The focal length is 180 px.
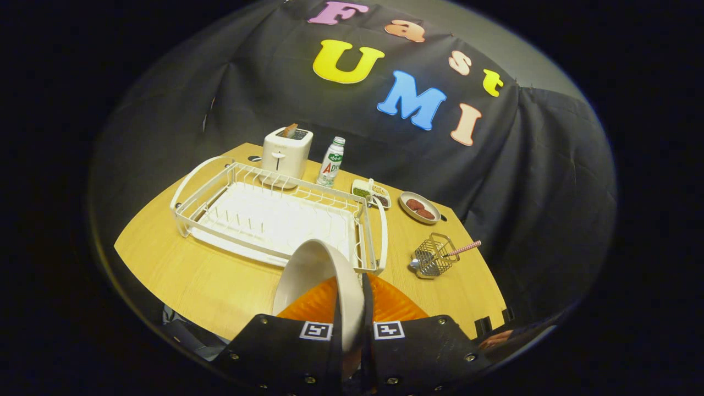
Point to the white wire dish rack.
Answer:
(275,212)

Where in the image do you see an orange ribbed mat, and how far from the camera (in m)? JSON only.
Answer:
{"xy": [396, 302], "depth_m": 0.094}

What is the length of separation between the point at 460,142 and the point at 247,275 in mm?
1161

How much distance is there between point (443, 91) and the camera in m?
0.702

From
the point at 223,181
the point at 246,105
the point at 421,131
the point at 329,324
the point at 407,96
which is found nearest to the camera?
the point at 329,324

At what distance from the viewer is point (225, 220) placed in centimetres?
32.9

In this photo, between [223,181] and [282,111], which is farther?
[282,111]

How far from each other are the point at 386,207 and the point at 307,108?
1.991ft

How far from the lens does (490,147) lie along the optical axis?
880 mm

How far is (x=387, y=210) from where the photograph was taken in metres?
0.628

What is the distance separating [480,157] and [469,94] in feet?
1.547

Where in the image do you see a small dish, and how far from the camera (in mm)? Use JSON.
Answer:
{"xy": [418, 207], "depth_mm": 704}

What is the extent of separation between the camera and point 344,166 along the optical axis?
2.916 ft

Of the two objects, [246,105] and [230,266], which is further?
[246,105]

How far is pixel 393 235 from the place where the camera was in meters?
0.513

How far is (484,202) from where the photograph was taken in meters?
0.974

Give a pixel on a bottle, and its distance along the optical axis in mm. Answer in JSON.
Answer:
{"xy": [331, 161], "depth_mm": 522}

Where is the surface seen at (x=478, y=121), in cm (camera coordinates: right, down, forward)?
(75.0, -58.8, 80.2)

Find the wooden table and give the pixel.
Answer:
(181, 275)

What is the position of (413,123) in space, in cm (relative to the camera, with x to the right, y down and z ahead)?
(28.9, -47.8, 80.1)

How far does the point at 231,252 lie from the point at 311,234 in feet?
0.604

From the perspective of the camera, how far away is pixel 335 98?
0.674m

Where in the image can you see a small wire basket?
(434,256)
